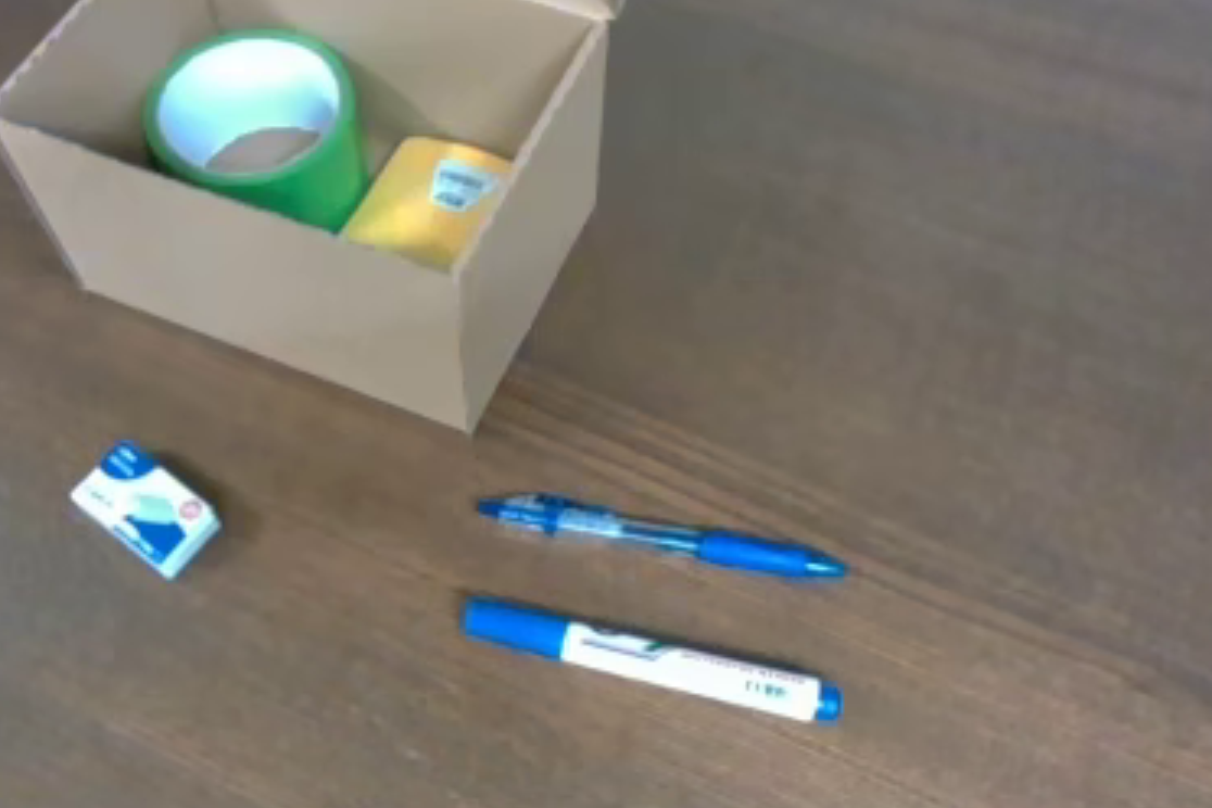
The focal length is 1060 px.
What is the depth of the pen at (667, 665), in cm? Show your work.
Physical size ~ 14.0 cm
Edges: (463, 615), (839, 707)
Size in the image = sqrt((839 - 463)**2 + (707 - 615)**2) = 387 px
Depth = focal length * physical size / size in the image = 1060 * 14.0 / 387 = 38.3 cm
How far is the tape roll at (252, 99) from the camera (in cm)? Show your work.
Physical size ~ 9.3 cm
Edges: (160, 81), (361, 148)
Size in the image = sqrt((361 - 160)**2 + (148 - 81)**2) = 212 px
Depth = focal length * physical size / size in the image = 1060 * 9.3 / 212 = 46.5 cm
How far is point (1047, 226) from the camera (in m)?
0.481
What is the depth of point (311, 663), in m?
0.399
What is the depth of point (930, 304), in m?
0.464
